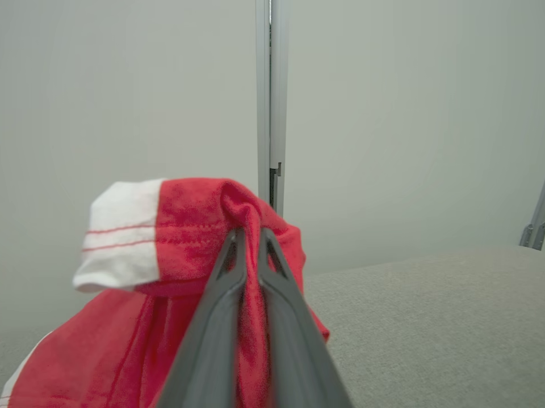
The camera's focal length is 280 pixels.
<question>I need to know which is nearer the camera, pixel (x=226, y=159) or pixel (x=364, y=324).</question>
<answer>Pixel (x=364, y=324) is closest.</answer>
<question>Could you estimate how far pixel (x=401, y=310) is from the camera?</question>
<answer>The camera is 0.366 meters from pixel (x=401, y=310).</answer>
<question>Does the gap between the lens and pixel (x=76, y=78) exceed 0.8 meters? Reply YES or NO.</question>
<answer>NO.</answer>
<question>How far away does pixel (x=59, y=157) sit from the point where this was shot?</question>
<answer>Approximately 0.549 meters.</answer>
<question>How far apart are pixel (x=76, y=78) and pixel (x=401, y=310) in real space, point to point?</question>
<answer>Best guess: 0.690 meters.</answer>
<question>Out of pixel (x=430, y=371) and pixel (x=465, y=180), which is closer in?</question>
<answer>Looks like pixel (x=430, y=371).</answer>
<question>How far is pixel (x=59, y=157) to pixel (x=465, y=180)?</question>
<answer>About 1.096 meters, straight-line.</answer>
